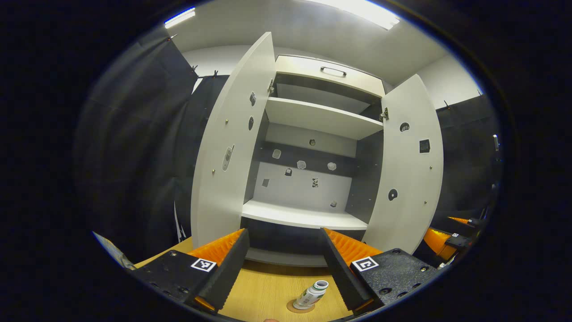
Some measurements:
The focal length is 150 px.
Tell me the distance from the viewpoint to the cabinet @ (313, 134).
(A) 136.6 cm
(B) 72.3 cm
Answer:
(B) 72.3 cm
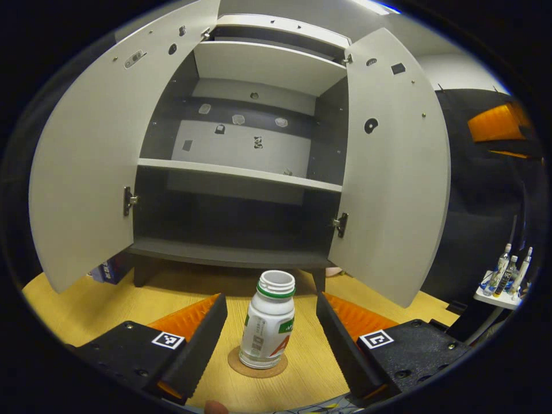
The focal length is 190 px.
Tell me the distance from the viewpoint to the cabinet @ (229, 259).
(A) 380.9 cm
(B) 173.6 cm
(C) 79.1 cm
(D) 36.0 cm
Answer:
(D) 36.0 cm
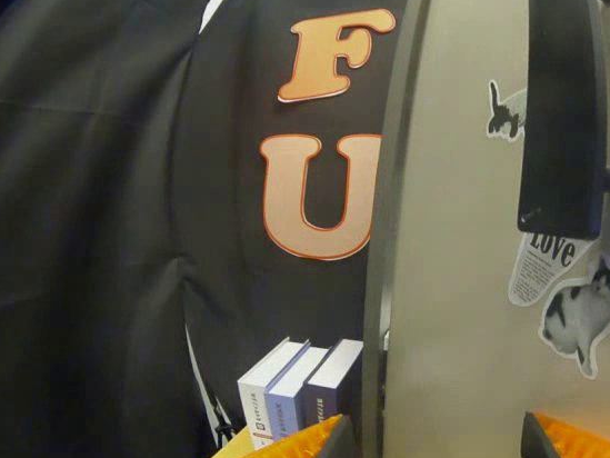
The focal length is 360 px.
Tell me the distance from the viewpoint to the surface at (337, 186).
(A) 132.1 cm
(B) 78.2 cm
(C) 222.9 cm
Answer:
(B) 78.2 cm
